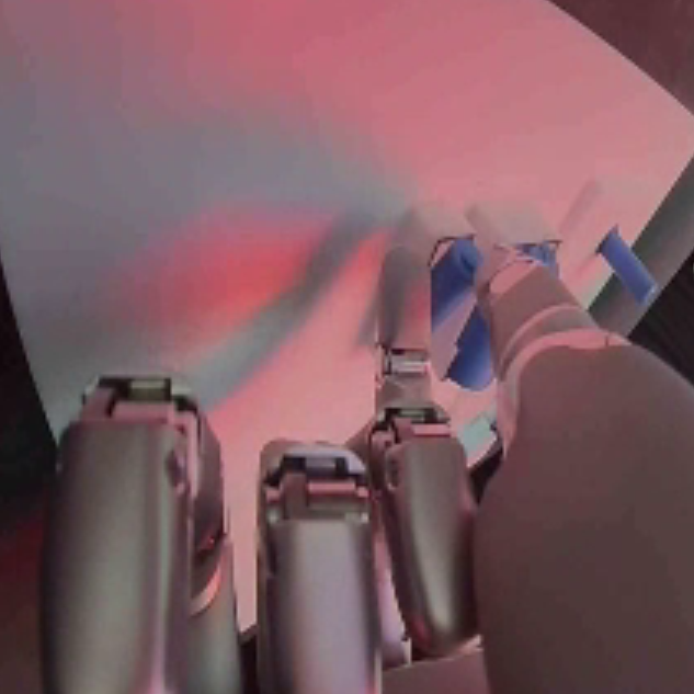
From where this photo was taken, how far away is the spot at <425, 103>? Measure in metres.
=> 0.115m
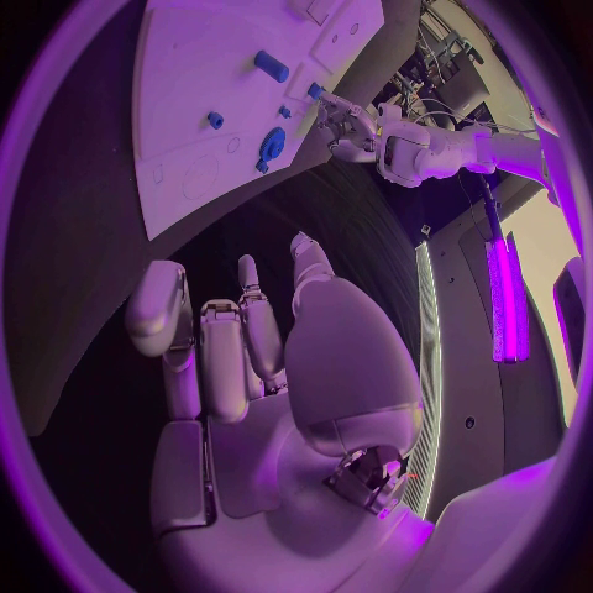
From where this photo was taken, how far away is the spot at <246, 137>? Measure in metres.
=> 0.208m
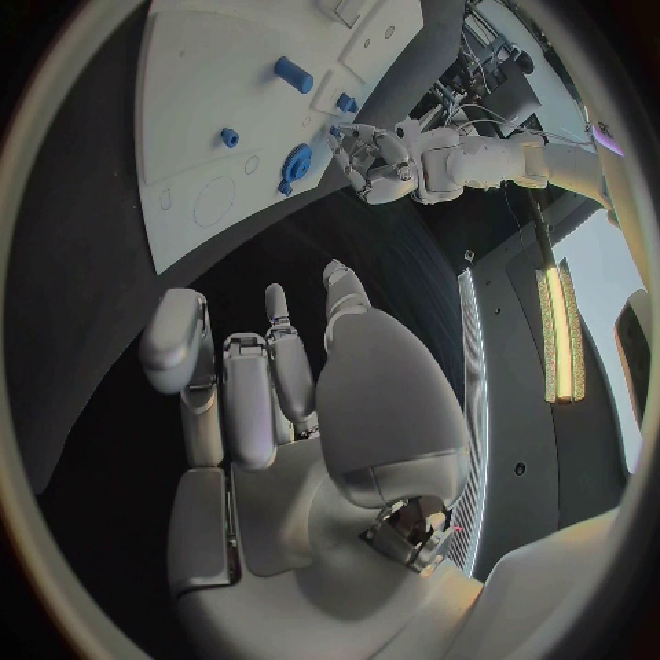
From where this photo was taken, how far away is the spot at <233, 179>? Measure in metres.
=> 0.187m
